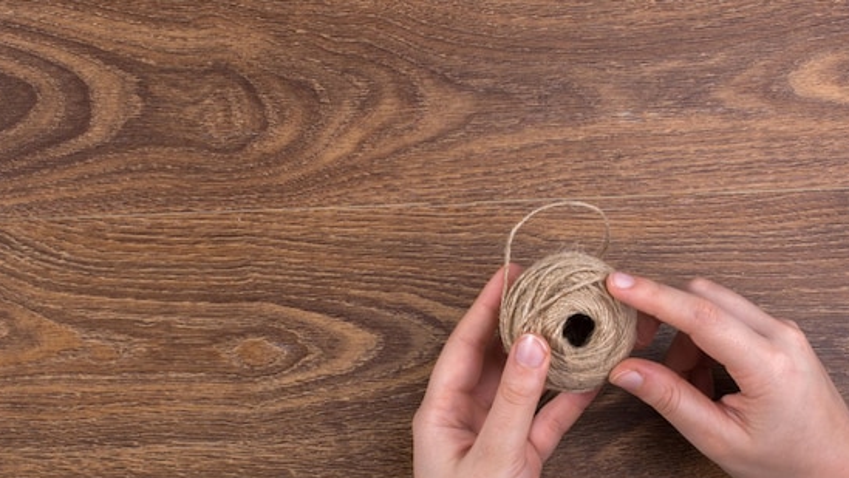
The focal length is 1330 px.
checking depth order, pixel (789, 78) or the brown linen string nearer the camera? Answer in JSON.
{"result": "brown linen string"}

Find the distance between pixel (770, 54) and the camera. (in cm) Answer in JSON.
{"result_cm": 72.3}

Measure the straight-line distance from the brown linen string located at (569, 313) to pixel (473, 122). (in cm) Answer in JSON.
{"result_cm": 15.9}

What's the spatial distance between pixel (789, 78) and pixel (770, 54), in cm? Answer in JSON.
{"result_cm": 1.6}

Let me know the depth of pixel (514, 85). (in cm) Answer in JSON.
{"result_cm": 72.6}

